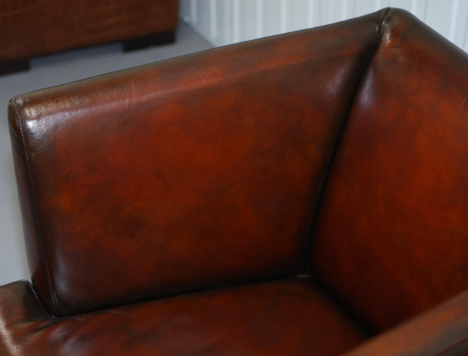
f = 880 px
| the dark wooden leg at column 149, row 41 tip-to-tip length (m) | 0.13 |
